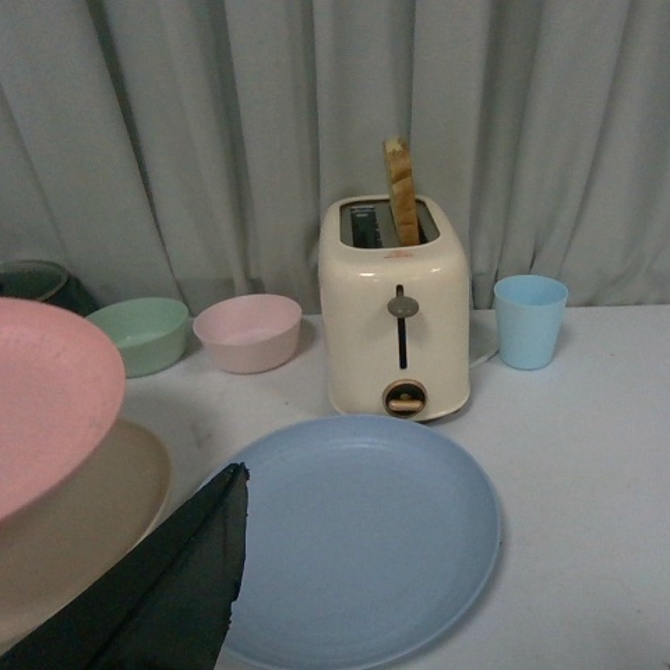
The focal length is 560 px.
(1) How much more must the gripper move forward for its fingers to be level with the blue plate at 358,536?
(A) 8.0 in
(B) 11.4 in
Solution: A
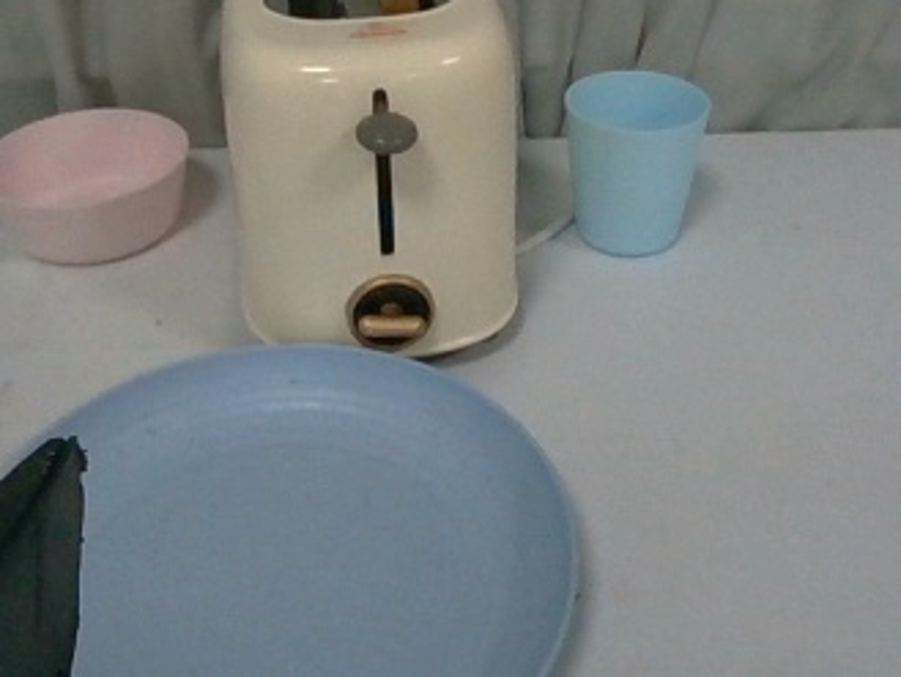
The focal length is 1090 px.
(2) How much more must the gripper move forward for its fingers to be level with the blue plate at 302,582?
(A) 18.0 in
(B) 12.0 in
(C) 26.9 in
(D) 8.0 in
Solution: D
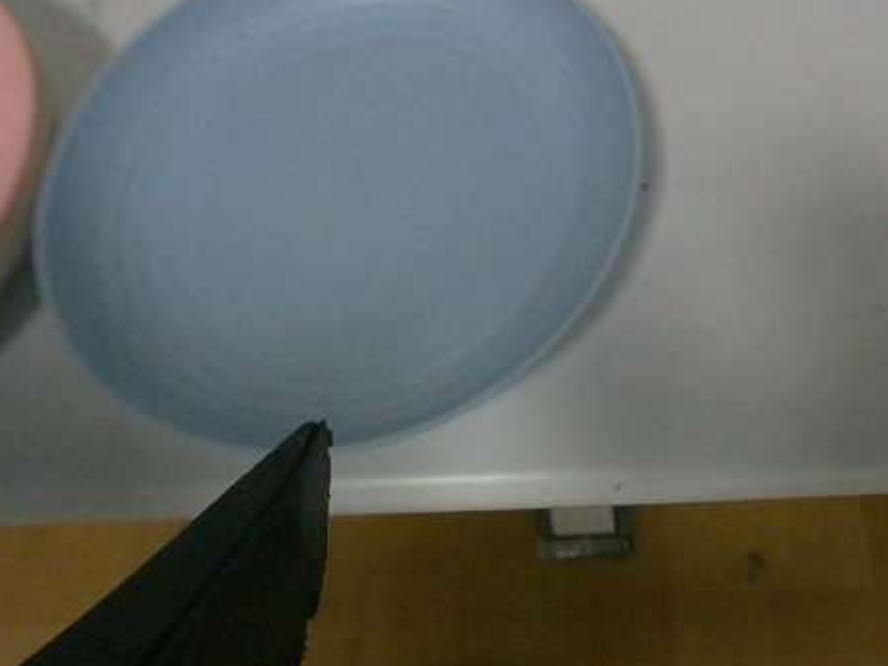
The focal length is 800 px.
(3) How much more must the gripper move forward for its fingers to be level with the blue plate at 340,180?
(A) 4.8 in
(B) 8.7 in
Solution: B
